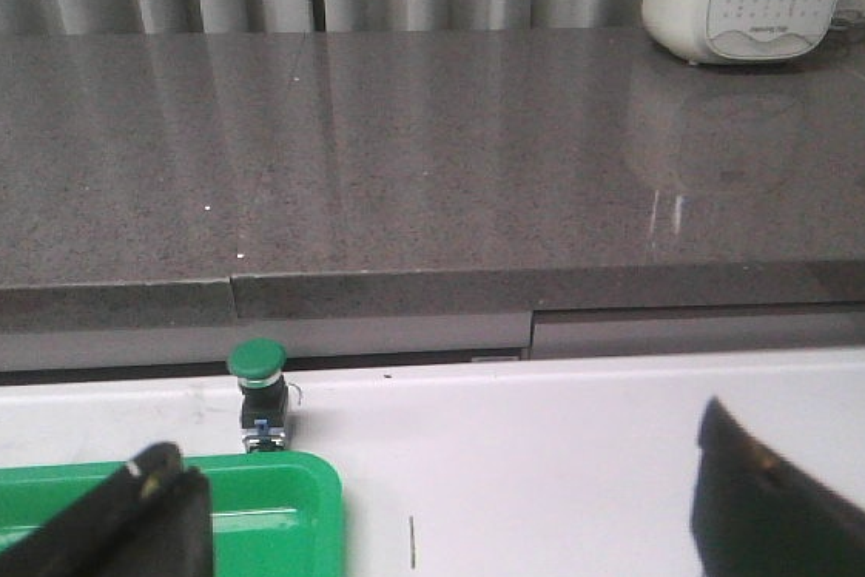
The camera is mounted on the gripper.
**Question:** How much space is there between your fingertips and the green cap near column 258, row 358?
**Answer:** It measures 409 millimetres.

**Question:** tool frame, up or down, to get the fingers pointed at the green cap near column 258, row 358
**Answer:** The gripper should go down.

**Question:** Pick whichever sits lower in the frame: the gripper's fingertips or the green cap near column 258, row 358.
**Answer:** In the frame, the gripper's fingertips appear lower than the green cap near column 258, row 358.

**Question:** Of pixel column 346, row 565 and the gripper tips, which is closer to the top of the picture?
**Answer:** The gripper tips are closer to the top edge than pixel column 346, row 565.

